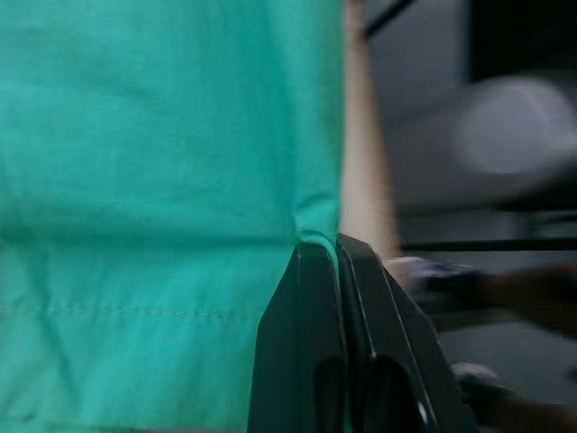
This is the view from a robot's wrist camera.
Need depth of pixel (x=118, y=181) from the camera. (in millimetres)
95 millimetres

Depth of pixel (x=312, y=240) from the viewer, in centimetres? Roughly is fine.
8 centimetres

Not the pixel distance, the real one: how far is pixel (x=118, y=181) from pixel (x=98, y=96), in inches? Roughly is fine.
1 inch

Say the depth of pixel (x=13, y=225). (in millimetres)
94 millimetres

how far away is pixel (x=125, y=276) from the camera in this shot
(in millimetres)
99 millimetres

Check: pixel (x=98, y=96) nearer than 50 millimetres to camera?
no

